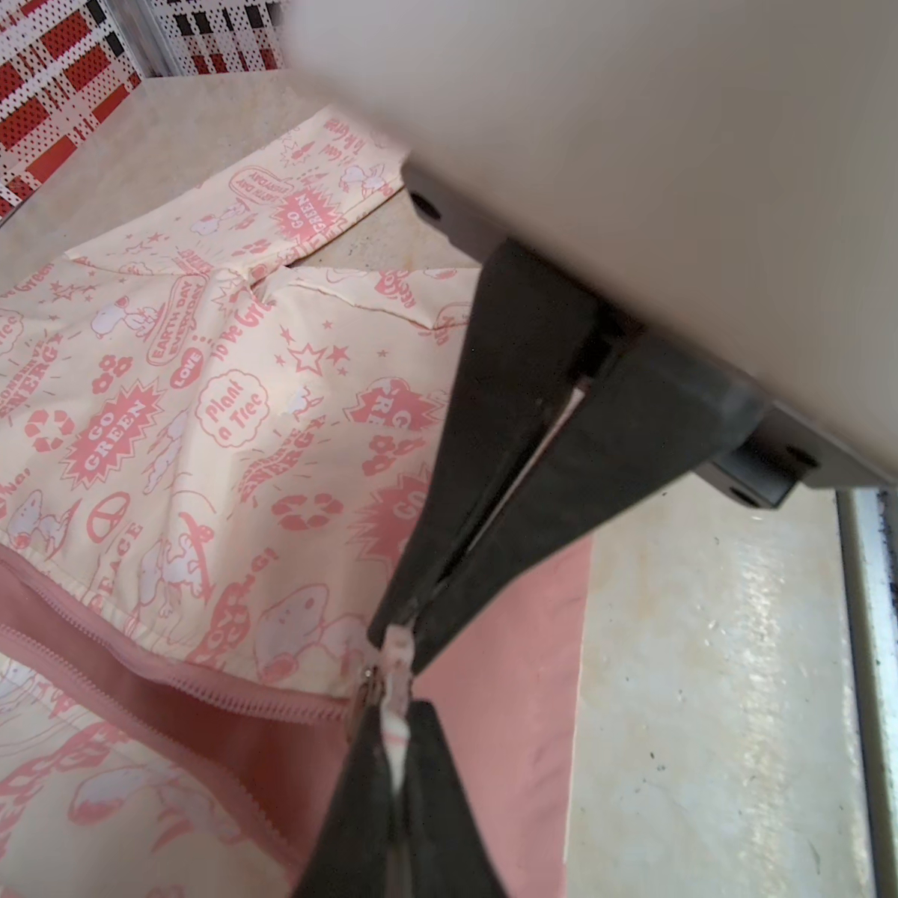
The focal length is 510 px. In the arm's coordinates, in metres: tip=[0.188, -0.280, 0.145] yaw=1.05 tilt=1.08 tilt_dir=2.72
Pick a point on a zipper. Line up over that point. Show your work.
Zipper: pixel (293, 709)
Going straight down, the gripper lands at: (457, 776)
Offset right in the image ≈ -0.069 m
Offset up in the image ≈ 0.024 m
Image right, in the arm's axes = (cos(yaw), sin(yaw)) = (cos(1.05), sin(1.05)) = (0.498, 0.867)
Image up, in the arm's axes = (-sin(yaw), cos(yaw)) = (-0.867, 0.498)
Move = offset right · image right + offset up · image up = -0.069 · (0.498, 0.867) + 0.024 · (-0.867, 0.498) = (-0.055, -0.048) m
New position = tip + move = (0.188, -0.280) + (-0.055, -0.048) = (0.133, -0.328) m
Distance to move = √((-0.055)² + (-0.048)²) = 0.073 m
Lined up before moving (within 0.02 m)? 0.073 ≥ 0.02, so no
